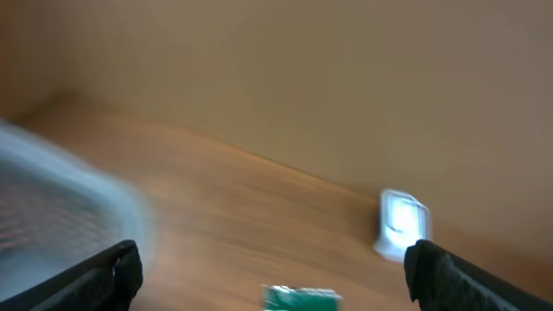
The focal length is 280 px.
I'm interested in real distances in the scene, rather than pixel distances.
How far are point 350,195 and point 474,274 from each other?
659 millimetres

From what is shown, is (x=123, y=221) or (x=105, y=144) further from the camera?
(x=105, y=144)

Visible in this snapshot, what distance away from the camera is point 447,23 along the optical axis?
41.5 cm

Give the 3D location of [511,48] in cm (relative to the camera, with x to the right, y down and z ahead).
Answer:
(35.4, -16.2, 41.8)

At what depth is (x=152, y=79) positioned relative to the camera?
631mm

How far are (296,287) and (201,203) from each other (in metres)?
0.255

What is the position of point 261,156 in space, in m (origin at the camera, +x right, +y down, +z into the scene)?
(-0.040, 0.001, 0.717)

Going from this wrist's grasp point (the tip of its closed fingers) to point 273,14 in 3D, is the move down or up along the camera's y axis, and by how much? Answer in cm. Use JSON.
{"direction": "up", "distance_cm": 27.3}

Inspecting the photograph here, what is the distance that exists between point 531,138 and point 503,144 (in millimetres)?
42

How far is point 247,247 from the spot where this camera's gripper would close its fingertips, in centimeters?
48.6

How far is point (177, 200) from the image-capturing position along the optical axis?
58.3 centimetres

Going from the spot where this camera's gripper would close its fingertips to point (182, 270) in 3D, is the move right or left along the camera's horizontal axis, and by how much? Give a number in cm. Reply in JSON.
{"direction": "left", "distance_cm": 16.6}

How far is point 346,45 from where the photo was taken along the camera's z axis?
0.475m

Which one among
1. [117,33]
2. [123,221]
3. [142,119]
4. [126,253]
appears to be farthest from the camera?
[142,119]

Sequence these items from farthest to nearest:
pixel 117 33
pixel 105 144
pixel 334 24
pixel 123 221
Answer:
pixel 105 144 > pixel 117 33 > pixel 123 221 > pixel 334 24

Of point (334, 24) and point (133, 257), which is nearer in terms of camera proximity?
point (133, 257)

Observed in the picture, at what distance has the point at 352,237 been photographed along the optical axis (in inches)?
24.83

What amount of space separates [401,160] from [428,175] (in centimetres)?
7.6

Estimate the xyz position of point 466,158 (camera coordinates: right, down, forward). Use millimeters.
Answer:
(386, 4, 568)

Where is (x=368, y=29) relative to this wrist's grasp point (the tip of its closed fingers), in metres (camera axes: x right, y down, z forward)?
(0.148, -0.238, 0.354)

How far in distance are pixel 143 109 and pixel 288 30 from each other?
432 mm

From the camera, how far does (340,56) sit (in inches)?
19.30

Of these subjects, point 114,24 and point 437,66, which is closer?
point 437,66

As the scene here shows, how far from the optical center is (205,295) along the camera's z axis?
1.568 feet

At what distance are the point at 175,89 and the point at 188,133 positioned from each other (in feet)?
0.407

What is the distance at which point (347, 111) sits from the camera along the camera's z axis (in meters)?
0.563

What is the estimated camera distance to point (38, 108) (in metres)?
0.647
